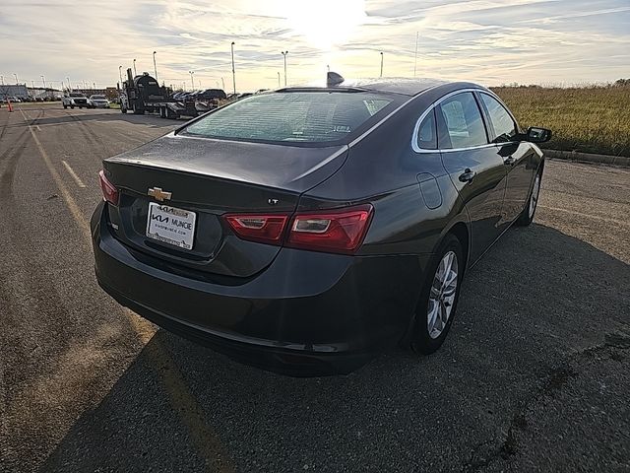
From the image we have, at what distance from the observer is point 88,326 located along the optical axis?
120 inches

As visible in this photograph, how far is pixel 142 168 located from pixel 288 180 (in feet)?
2.71

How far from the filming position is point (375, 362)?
270cm

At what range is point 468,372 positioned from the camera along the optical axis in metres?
2.59

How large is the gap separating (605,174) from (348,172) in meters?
8.40

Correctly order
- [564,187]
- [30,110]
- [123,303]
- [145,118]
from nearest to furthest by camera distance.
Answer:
[123,303], [564,187], [145,118], [30,110]

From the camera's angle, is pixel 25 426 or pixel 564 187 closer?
pixel 25 426

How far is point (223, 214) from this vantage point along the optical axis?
77.0 inches

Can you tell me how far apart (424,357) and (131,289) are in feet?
5.57

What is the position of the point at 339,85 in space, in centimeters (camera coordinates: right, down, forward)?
(17, -104, 316)

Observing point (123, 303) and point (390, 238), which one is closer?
point (390, 238)

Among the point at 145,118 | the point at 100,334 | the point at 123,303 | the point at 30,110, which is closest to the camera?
the point at 123,303

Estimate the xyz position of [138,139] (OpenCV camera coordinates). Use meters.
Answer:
(-5.63, -3.09, 14.58)

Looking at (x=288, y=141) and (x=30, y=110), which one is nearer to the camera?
(x=288, y=141)

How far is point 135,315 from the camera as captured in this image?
3217mm

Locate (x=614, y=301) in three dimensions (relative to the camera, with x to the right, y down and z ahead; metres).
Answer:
(2.27, 0.49, 3.47)

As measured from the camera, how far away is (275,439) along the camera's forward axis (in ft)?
6.96

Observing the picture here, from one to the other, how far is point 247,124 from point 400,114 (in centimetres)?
91

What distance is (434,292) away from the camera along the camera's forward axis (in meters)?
2.68

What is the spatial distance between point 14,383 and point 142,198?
126 cm

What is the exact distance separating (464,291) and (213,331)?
2266 millimetres

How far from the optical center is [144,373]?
257 centimetres

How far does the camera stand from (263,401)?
93.2 inches
